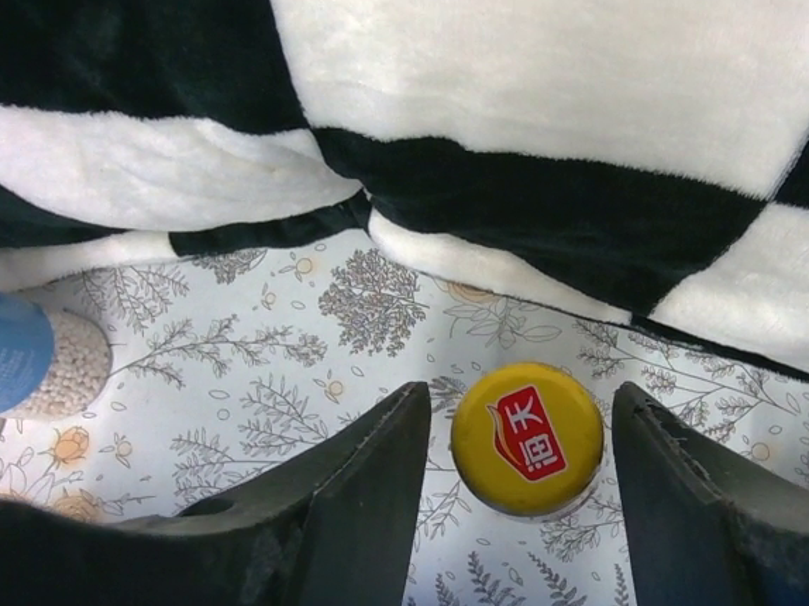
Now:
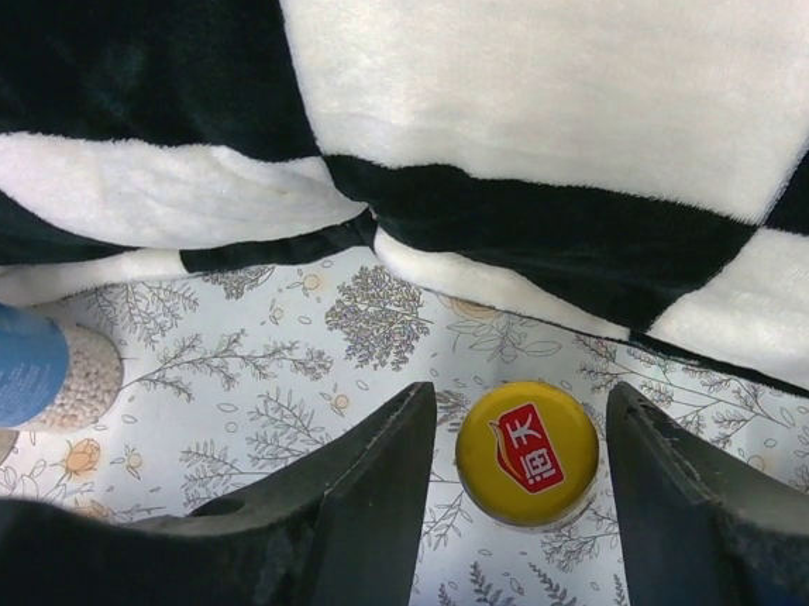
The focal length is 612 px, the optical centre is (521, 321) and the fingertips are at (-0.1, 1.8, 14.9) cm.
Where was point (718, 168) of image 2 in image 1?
[726, 139]
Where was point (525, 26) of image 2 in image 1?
out of view
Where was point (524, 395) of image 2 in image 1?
[524, 377]
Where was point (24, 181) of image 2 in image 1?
[1, 157]
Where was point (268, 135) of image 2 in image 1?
[253, 107]
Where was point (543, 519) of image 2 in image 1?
[543, 508]
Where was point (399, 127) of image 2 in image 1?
[390, 96]
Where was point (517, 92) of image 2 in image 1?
[515, 56]
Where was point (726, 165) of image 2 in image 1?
[735, 136]
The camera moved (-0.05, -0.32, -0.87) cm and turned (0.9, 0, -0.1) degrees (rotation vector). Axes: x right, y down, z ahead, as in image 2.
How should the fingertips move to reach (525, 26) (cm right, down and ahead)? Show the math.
In image 1: out of view, so can't triangulate
Depth by eye ≈ 15.6 cm
Right of the camera = (x − centre x) × depth ÷ focal length = (525 − 521) × 15.6 ÷ 612 = 0.1 cm
Down from the camera = (y − centre y) × depth ÷ focal length = (26 − 321) × 15.6 ÷ 612 = -7.5 cm
From the fingertips = (right, down, depth) − fingertips = (0.1, -7.5, 15.6) − (-0.1, 1.8, 14.9) = (0.2, -9.3, 0.7) cm
Is that point where the fingertips would close? no
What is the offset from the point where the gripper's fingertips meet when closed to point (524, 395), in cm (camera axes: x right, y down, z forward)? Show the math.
In image 1: (524, 377)
Lens distortion: small
Without the rotation = (524, 377) rotated by (-0.9, 0, 0.1) degrees = (524, 387)
Parallax in y = 387 − 395 = -8 px, too small to triangulate
Depth by eye ≈ 14.1 cm
Right of the camera = (x − centre x) × depth ÷ focal length = (524 − 521) × 14.1 ÷ 612 = 0.1 cm
Down from the camera = (y − centre y) × depth ÷ focal length = (395 − 321) × 14.1 ÷ 612 = 1.7 cm
From the fingertips = (right, down, depth) − fingertips = (0.1, 1.7, 14.1) − (-0.1, 1.8, 14.9) = (0.2, -0.1, -0.8) cm
Is that point where the fingertips would close? yes
